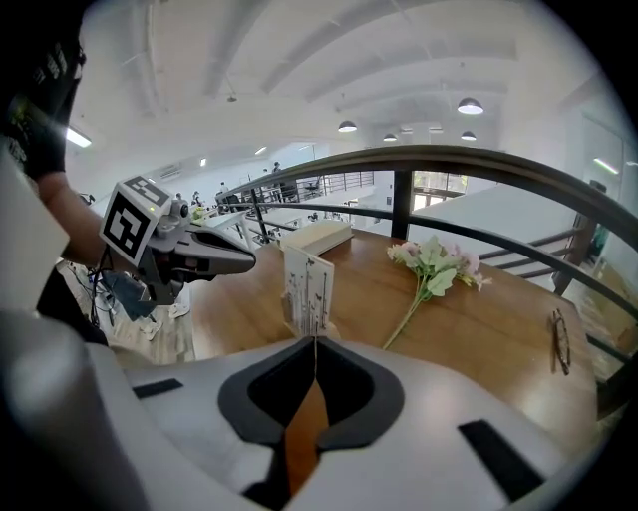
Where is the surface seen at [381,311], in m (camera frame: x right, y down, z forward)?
(0.107, 0.086, 0.237)

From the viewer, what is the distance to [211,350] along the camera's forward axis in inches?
8.23

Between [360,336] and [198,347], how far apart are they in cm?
28.7

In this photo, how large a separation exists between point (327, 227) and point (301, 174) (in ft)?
1.399

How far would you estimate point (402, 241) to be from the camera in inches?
17.16

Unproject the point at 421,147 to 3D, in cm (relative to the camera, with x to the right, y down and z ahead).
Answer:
(29.3, -32.4, 32.0)

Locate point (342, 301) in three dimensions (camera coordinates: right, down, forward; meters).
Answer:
(0.045, 0.076, 0.273)

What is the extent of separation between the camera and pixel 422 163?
1.106 ft

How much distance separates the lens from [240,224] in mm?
1409

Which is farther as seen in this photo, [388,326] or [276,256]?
[276,256]

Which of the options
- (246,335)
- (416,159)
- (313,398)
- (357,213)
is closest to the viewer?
(313,398)

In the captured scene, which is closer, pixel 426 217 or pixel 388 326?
pixel 388 326

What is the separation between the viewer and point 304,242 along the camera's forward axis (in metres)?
0.416

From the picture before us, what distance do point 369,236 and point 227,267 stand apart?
1.485 feet

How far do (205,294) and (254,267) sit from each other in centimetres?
15.8

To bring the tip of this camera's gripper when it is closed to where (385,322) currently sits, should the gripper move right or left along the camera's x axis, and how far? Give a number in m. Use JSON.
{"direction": "right", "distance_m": 0.113}

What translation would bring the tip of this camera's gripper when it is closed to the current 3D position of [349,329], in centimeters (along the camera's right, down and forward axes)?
(5.6, 5.4, 11.4)

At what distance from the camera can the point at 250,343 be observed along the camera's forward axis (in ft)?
0.726

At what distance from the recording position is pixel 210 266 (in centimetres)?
14.7

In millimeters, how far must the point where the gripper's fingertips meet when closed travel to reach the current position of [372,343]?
137

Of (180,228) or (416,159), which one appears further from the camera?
(416,159)

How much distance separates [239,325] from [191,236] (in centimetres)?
18.4

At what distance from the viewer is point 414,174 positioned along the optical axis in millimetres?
391

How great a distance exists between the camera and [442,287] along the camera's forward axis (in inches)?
8.48

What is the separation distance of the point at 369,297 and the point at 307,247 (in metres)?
0.211

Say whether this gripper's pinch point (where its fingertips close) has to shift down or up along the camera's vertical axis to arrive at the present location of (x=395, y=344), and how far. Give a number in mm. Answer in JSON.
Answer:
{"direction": "down", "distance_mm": 65}

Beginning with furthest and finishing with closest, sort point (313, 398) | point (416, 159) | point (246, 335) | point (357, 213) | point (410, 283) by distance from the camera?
point (357, 213) → point (416, 159) → point (410, 283) → point (246, 335) → point (313, 398)
